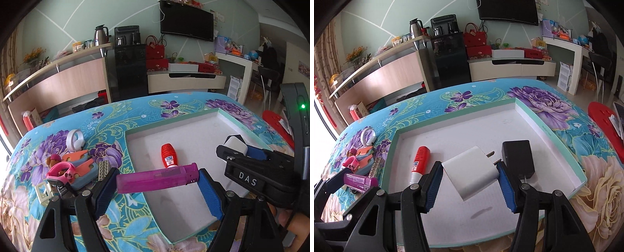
Input: What is the distance between the camera and the patterned bar near <103, 169>?
a) 13.2 centimetres
b) 20.1 centimetres
Output: b) 20.1 centimetres
Input: distance from camera to the shallow white box near <200, 138>?
a) 7.8 centimetres
b) 14.6 centimetres
c) 27.1 centimetres
d) 50.3 centimetres
Output: c) 27.1 centimetres
Input: Checking: how far is the purple lighter near <157, 179> from my camera right now?
a) 5.5 centimetres
b) 10.3 centimetres
c) 19.1 centimetres
Output: b) 10.3 centimetres
Input: From where this photo was taken, how far away is the red tube near <169, 155>?
a) 68.8 centimetres
b) 21.0 centimetres
c) 38.0 centimetres
Output: b) 21.0 centimetres
Input: What is the distance between the camera and point <76, 93>?
a) 114.5 centimetres
b) 73.9 centimetres
Output: a) 114.5 centimetres
Input: How far off is point <192, 102> from whoever took this picture?
a) 41.5 centimetres
b) 85.4 centimetres
Output: a) 41.5 centimetres
Input: Which is the closer of the two, point <102, 114> or point <157, 205>?
a) point <157, 205>
b) point <102, 114>
Output: a) point <157, 205>
Input: Between point <102, 114> and the shallow white box near <200, 138>, how far is it?
a) 149.3 centimetres
b) 68.1 centimetres
c) 31.1 centimetres
d) 14.2 centimetres
Output: c) 31.1 centimetres
